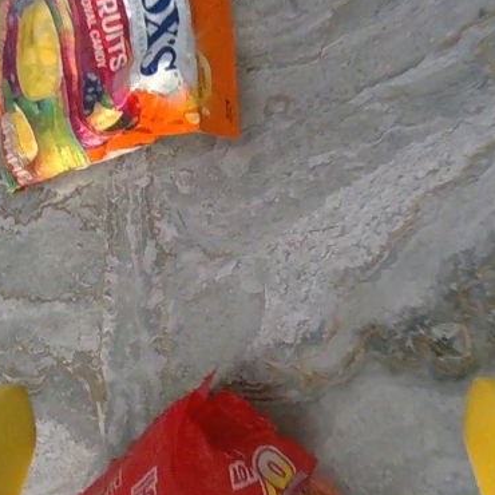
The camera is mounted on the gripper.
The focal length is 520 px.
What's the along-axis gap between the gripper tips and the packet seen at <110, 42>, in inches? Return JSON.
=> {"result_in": 8.0}
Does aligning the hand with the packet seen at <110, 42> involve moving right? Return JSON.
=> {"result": false}
